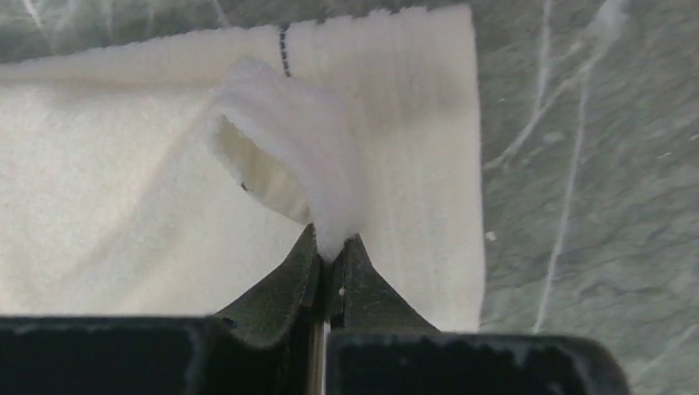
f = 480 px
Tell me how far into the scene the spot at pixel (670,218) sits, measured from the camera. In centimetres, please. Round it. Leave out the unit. 23
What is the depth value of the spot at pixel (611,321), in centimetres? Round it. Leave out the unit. 25
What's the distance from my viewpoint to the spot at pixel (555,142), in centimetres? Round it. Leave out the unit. 21
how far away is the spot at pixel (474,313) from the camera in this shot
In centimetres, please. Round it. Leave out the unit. 24
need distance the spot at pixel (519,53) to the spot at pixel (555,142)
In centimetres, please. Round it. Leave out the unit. 4
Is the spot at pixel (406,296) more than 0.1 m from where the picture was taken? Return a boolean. true
